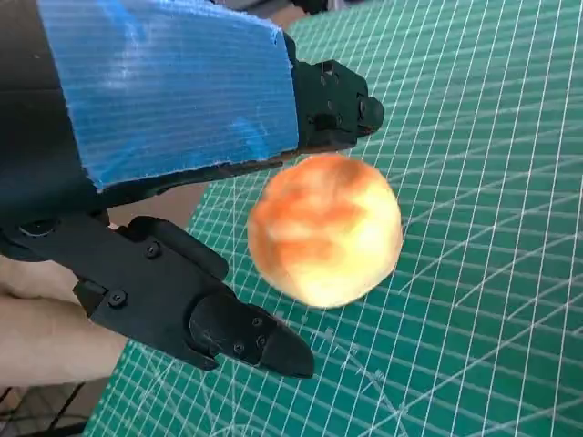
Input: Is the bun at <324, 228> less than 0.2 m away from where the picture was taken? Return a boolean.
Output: True
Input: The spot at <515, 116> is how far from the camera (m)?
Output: 0.177 m
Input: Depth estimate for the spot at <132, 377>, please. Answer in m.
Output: 0.225 m
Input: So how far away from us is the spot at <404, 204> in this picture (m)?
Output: 0.186 m
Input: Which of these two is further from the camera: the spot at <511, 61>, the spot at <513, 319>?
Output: The spot at <511, 61>
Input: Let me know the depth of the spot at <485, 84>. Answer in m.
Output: 0.195 m
